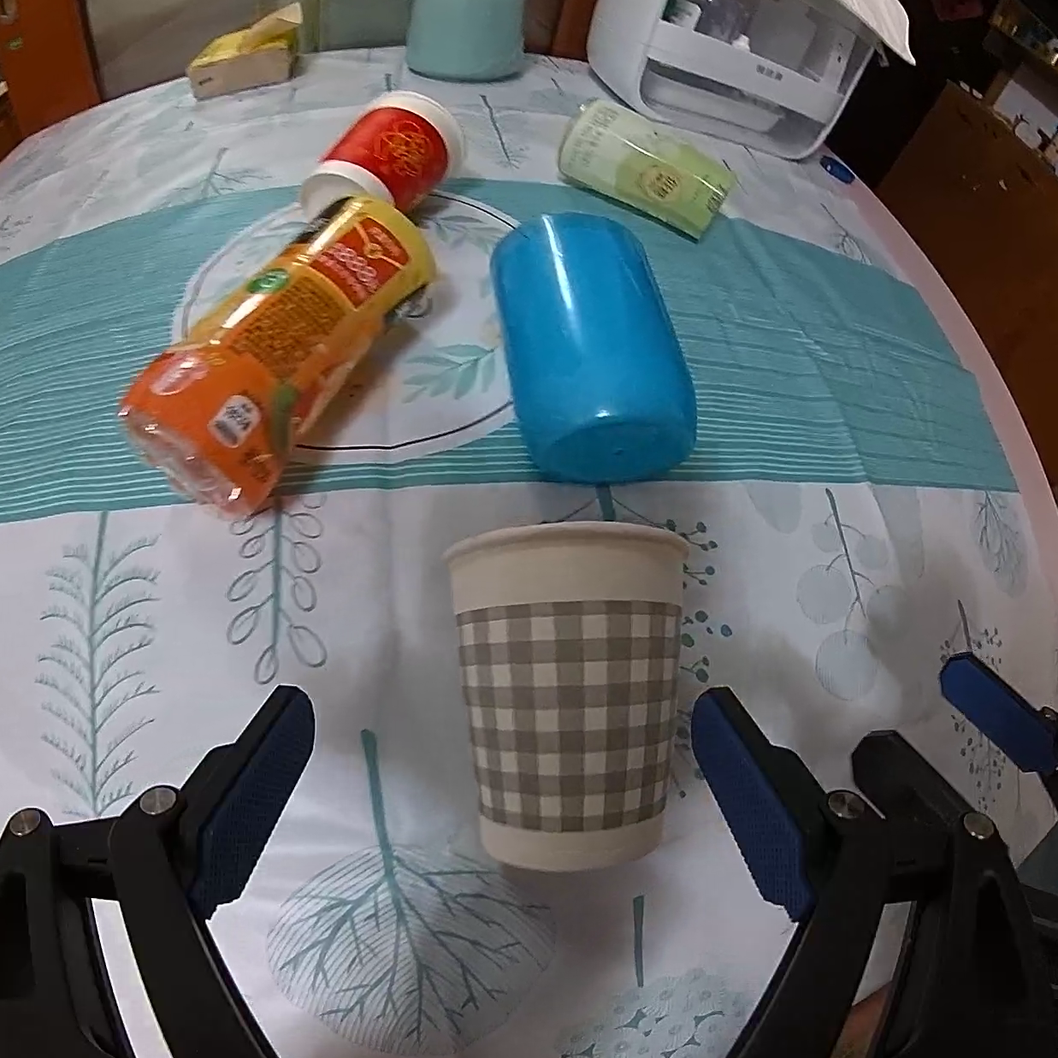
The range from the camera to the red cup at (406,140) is 20.0 centimeters.
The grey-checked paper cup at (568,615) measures 5.4 centimeters across.
